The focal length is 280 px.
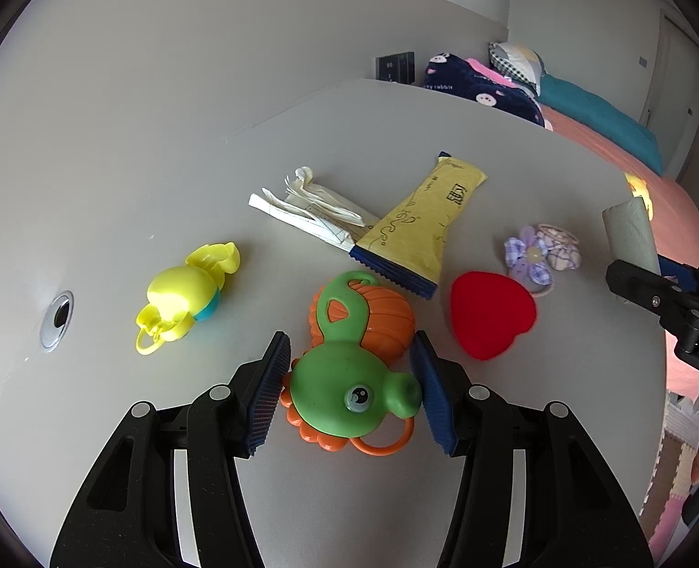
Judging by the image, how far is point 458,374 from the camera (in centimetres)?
8.5

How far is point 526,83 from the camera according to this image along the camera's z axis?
1.120 metres

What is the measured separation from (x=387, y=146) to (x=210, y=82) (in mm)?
212

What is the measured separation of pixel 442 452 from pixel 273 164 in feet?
0.850

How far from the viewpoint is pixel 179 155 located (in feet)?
0.798

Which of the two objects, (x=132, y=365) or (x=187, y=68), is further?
(x=187, y=68)

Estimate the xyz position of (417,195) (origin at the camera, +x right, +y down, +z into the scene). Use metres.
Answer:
(0.042, -0.055, 0.165)

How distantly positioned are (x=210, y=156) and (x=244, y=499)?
32.0 centimetres

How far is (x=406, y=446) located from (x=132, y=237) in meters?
0.268

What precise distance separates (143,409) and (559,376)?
187 millimetres

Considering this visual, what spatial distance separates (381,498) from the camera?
94 mm

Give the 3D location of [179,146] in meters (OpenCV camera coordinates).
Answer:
(-0.186, -0.149, 0.239)

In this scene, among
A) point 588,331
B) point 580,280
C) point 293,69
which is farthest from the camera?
point 293,69

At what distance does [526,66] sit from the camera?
41.09 inches

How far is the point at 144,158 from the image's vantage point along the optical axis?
209 mm

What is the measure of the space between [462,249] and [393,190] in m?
0.074

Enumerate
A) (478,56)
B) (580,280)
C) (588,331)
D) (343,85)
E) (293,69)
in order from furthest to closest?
1. (478,56)
2. (343,85)
3. (293,69)
4. (580,280)
5. (588,331)

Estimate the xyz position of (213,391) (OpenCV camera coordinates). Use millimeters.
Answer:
(-42, 33, 74)

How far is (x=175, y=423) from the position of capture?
6.5 cm

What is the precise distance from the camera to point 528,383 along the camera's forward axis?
4.63 inches

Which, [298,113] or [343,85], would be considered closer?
[298,113]

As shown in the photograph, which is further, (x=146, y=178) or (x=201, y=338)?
(x=146, y=178)

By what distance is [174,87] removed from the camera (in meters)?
0.191
